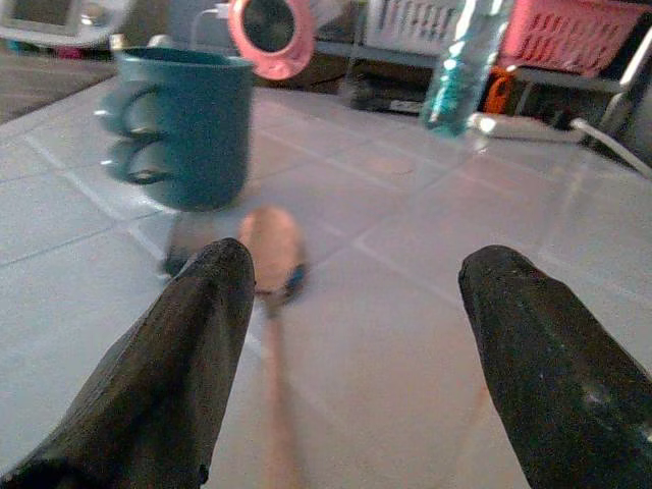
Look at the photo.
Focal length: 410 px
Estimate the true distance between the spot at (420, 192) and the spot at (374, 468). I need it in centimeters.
26.0cm.
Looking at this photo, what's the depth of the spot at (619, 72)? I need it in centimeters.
71.4cm.
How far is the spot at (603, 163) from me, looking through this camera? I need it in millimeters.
550mm.
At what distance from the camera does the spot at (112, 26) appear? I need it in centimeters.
66.3cm.
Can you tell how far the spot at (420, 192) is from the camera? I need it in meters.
0.355m.
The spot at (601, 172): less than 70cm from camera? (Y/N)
Y.
